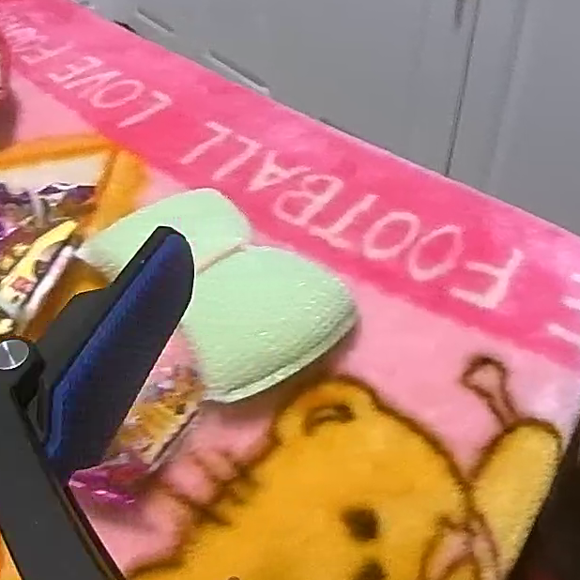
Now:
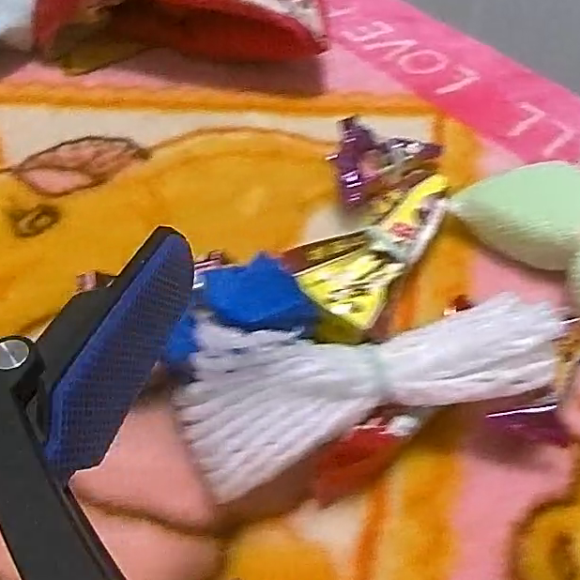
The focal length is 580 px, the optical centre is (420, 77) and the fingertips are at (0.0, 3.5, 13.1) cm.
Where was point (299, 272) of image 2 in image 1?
out of view
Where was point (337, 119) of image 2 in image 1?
out of view
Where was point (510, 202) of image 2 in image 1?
[122, 243]
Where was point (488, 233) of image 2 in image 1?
[108, 279]
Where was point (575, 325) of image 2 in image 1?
[180, 376]
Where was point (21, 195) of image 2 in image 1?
out of view
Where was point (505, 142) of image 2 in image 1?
[173, 170]
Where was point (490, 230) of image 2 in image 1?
[108, 276]
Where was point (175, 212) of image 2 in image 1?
out of view
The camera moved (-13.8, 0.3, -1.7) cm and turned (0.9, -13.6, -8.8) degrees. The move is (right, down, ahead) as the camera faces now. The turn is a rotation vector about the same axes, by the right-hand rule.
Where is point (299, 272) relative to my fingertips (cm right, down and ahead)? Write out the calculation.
Same point in image 1: out of view, so can't triangulate
Depth by eye ≈ 22.3 cm
Right of the camera ≈ -4.9 cm
Down from the camera ≈ 8.0 cm
From the fingertips = (right, down, depth) - fingertips = (-4.9, 8.0, 22.3) - (0.0, 3.5, 13.1) = (-4.9, 4.5, 9.2) cm
Would closing now pinch that exact spot? no
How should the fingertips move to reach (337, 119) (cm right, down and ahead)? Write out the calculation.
Same point in image 1: out of view, so can't triangulate
Depth by eye ≈ 38.0 cm
Right of the camera = (x - centre x) · depth / focal length = (337 - 420) · 38.0 / 580 = -5.4 cm
Down from the camera = (y - centre y) · depth / focal length = (119 - 77) · 38.0 / 580 = 2.8 cm
From the fingertips = (right, down, depth) - fingertips = (-5.4, 2.8, 38.0) - (0.0, 3.5, 13.1) = (-5.4, -0.7, 24.9) cm
Would closing now pinch that exact spot? no
